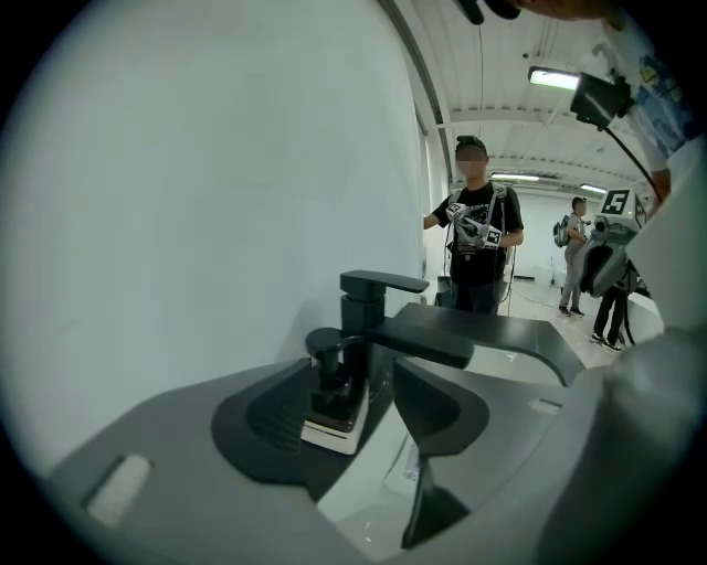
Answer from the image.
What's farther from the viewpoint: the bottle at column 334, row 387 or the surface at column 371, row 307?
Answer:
The surface at column 371, row 307 is farther.
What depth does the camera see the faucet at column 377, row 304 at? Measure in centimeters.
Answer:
It's about 18.4 centimeters away.
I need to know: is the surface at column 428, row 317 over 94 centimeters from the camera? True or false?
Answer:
false
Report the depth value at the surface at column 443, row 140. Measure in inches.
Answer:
It's 79.0 inches away.
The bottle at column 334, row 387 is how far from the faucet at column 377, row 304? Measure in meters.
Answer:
About 0.097 meters.
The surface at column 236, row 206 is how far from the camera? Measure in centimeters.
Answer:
Approximately 11.2 centimeters.
